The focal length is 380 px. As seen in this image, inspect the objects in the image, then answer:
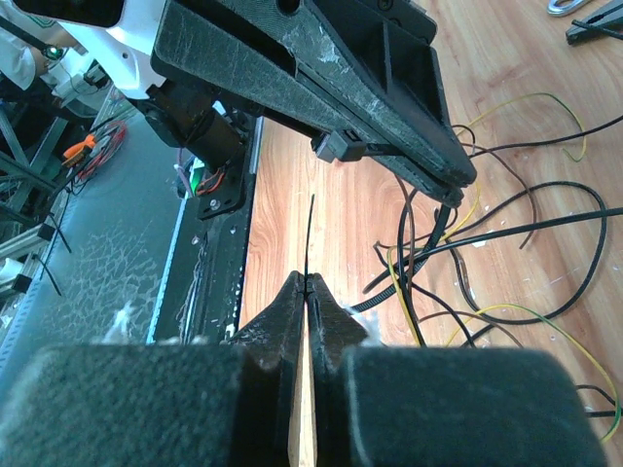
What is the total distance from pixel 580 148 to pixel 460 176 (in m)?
0.233

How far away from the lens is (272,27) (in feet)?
0.410

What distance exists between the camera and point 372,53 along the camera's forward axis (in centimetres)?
14.8

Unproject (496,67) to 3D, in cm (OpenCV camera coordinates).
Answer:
(17.8, -15.4, 35.4)

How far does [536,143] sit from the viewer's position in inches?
11.47

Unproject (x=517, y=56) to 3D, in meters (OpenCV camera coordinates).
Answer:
(0.194, -0.162, 0.348)

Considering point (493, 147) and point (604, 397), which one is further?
point (493, 147)

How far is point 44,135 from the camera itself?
342.1 centimetres

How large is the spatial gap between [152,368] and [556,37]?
0.425 metres

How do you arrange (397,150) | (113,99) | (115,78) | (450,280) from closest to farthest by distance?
(397,150), (450,280), (115,78), (113,99)

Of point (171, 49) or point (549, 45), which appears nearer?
point (171, 49)

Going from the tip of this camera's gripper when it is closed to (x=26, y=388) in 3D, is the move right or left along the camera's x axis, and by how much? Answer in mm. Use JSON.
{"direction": "left", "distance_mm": 18}

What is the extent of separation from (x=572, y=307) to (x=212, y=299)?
317 mm

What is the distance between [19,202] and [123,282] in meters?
3.155

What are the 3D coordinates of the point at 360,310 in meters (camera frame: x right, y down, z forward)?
(0.041, 0.063, 0.299)

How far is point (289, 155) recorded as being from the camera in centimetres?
45.5

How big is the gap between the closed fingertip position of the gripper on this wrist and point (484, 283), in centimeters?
17.4

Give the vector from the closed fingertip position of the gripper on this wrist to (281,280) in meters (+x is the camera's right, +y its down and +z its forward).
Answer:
(-0.019, 0.028, 0.215)

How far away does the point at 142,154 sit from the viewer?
69.6cm

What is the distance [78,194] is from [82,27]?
0.510m

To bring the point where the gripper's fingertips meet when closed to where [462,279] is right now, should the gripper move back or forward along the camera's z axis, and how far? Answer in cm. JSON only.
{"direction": "forward", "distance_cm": 12.4}

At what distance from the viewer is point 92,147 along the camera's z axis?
811 mm

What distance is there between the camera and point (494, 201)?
11.40 inches

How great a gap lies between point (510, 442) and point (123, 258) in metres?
0.588

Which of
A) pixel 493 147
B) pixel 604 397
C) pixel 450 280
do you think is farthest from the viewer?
pixel 493 147

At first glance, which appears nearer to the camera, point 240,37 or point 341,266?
point 240,37

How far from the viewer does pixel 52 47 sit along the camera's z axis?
116.0cm
